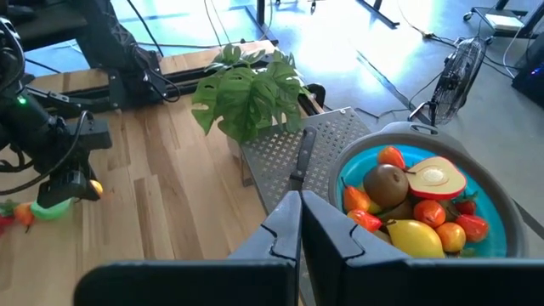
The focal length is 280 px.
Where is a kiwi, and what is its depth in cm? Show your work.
Pixel: (384, 181)
Endpoints: (371, 169), (402, 200)
Span in pixels = sqrt((402 - 371)**2 + (200 - 169)**2) = 44 px
True span ~ 4.9 cm
Distance from the camera = focal length * true span / span in pixels = 280 * 4.9 / 44 = 31.2 cm
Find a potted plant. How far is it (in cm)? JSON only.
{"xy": [244, 97], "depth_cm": 39.8}
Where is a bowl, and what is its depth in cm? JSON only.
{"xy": [422, 143], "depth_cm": 34.8}
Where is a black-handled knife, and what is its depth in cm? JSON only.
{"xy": [297, 175], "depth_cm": 38.6}
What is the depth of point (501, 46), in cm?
267.0
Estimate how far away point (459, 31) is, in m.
2.832
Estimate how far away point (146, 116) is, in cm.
63.6
